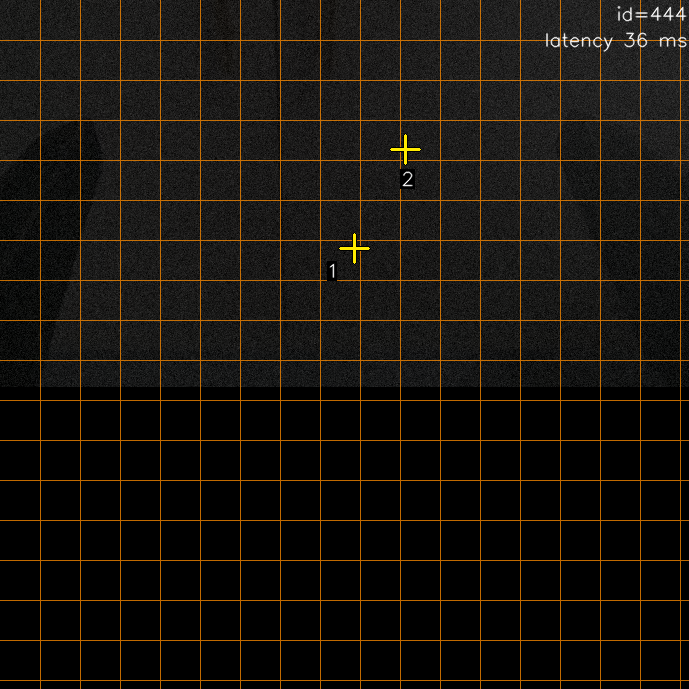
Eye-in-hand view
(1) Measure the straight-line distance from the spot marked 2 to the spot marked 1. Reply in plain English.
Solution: That's roughly 140 millimeters.
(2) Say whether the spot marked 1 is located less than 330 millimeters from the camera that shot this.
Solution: No
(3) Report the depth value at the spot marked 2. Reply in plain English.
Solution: Somewhere near 563 millimeters.
